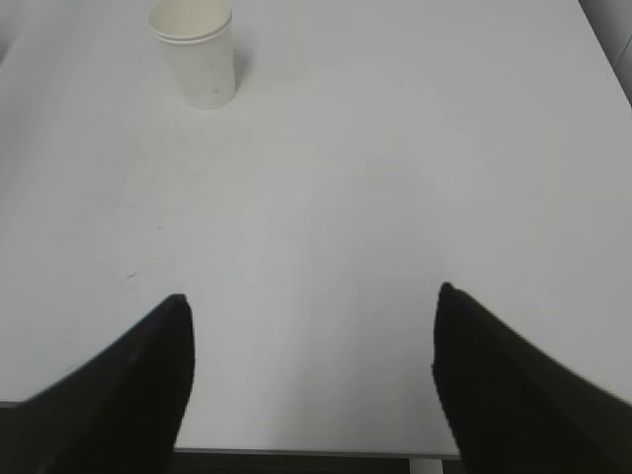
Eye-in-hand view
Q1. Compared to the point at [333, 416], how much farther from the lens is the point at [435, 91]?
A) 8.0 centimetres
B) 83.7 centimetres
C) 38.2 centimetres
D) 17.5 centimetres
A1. D)

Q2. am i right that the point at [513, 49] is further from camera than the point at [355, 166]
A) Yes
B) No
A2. A)

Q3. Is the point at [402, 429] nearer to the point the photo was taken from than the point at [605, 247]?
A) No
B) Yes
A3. B)

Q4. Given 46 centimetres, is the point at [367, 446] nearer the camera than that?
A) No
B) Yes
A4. B)

